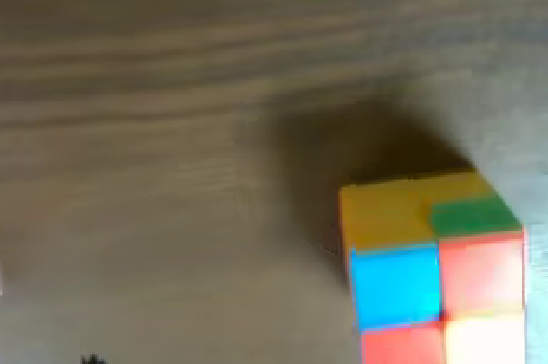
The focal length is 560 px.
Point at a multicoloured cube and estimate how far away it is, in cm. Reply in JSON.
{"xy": [434, 233], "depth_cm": 16.3}
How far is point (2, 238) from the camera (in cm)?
20.2
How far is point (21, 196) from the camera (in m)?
0.196
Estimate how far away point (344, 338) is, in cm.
22.7
